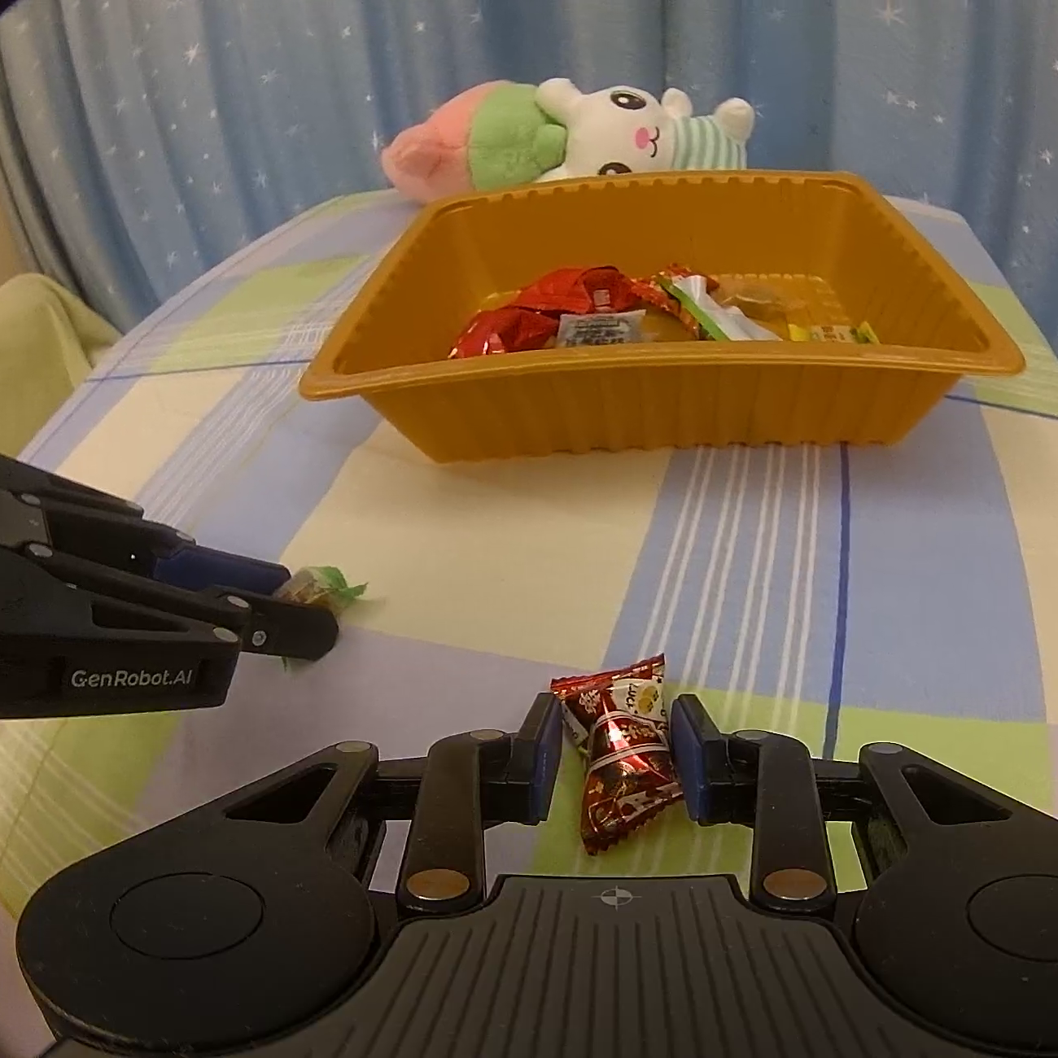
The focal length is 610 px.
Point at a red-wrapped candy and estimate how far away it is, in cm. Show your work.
Pixel: (614, 714)
Edge pixels: (607, 671), (639, 826)
Apparent span = √((639 - 607)² + (826 - 671)²) = 158 px
True span ≈ 3.9 cm
Distance from the camera = focal length × true span / apparent span = 610 × 3.9 / 158 = 15.1 cm
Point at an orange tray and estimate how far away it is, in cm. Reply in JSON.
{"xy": [822, 237], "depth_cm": 32.2}
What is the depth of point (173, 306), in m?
0.476
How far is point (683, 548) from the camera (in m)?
0.218
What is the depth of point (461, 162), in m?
0.420
